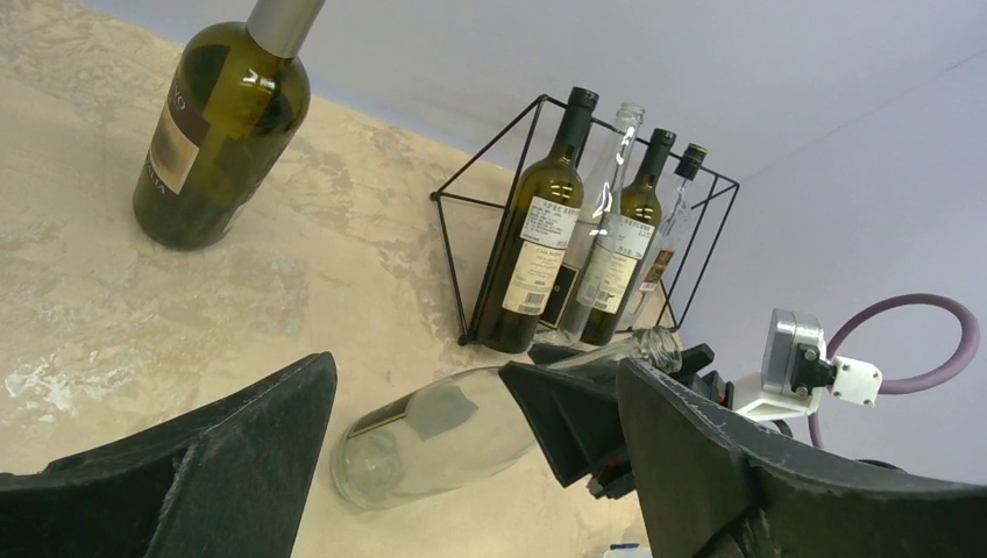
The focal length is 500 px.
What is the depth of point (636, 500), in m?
0.683
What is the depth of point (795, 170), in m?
0.887
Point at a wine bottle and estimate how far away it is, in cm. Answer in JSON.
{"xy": [618, 255], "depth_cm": 63.8}
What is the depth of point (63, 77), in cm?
41.0
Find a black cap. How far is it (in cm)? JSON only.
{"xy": [690, 162], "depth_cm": 69.0}
